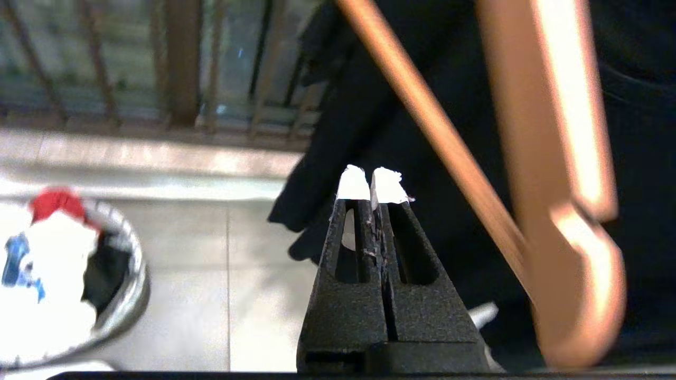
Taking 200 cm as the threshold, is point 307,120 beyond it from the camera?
no

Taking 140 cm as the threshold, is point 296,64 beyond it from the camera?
no

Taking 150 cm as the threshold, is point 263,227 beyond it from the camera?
no

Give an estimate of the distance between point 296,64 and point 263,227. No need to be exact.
around 0.55 m

